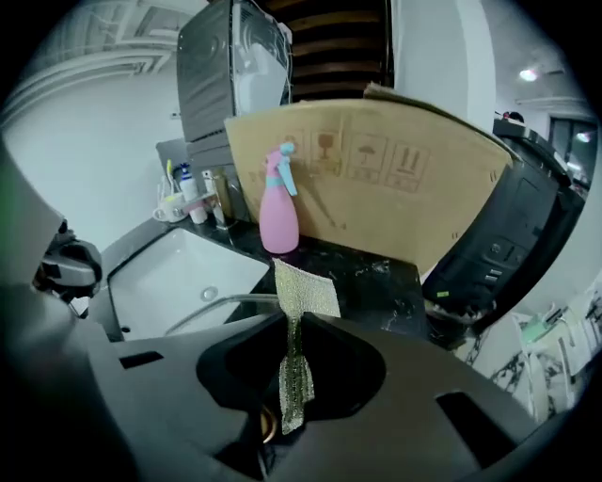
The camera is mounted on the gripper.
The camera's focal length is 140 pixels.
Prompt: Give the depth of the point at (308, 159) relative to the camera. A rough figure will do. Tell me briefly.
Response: Approximately 22 centimetres.

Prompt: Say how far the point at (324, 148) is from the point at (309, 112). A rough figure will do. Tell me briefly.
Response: It's about 6 centimetres.

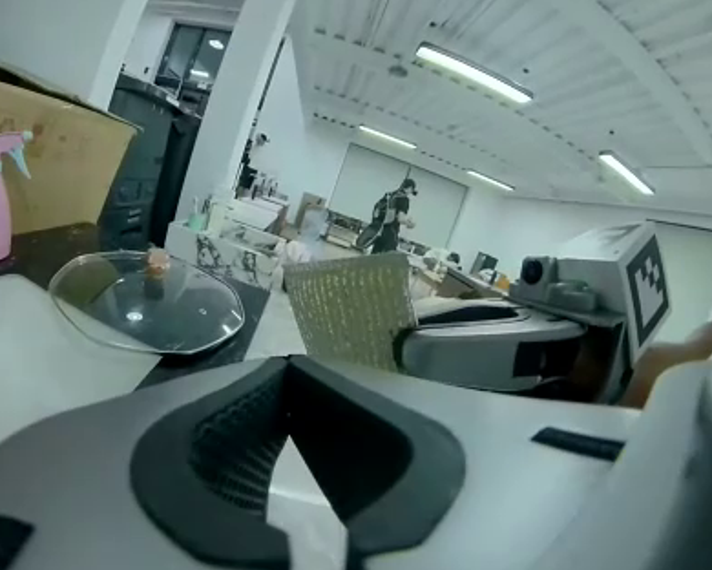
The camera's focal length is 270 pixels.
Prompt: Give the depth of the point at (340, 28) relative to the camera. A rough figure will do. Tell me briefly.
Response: Approximately 225 centimetres.

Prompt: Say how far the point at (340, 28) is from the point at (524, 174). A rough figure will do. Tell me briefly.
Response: It's about 461 centimetres.

